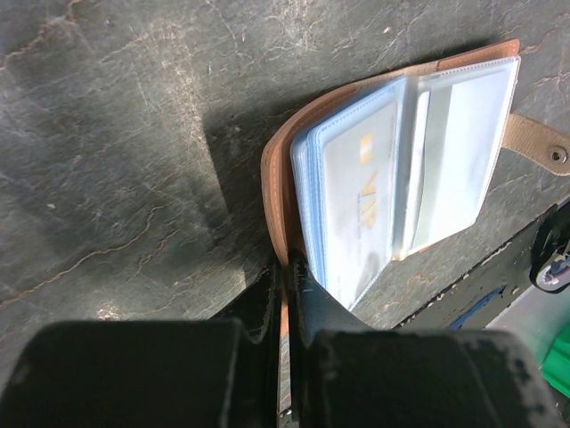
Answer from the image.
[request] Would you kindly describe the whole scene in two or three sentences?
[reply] A black two-fingered gripper is pinching the edge of an open brown wallet fitted with clear plastic sleeves, and a strap with a metal snap sticks out on the right. Below it is a dark grey surface. A few partly visible items, including something bright green, are at the right edge.
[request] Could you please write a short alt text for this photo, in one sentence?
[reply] A black gripper holds an open brown card wallet with clear plastic sleeves over a grey surface.
[request] The sleeves at (356, 197) are how far from the camera? Reply in plain English.
[reply] It's 13.5 centimeters away.
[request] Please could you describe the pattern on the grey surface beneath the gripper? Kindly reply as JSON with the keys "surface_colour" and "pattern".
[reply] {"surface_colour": "dark grey", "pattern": "mottled, with thin, irregular crack-like lines"}
[request] Please determine whether the spot at (150, 342) is closer to the camera than the spot at (66, 316). (yes/no)
[reply] yes
